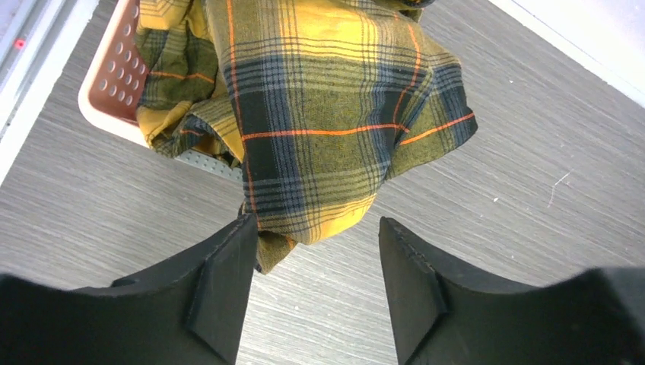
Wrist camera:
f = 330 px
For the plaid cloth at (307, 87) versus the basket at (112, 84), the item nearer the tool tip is the plaid cloth.
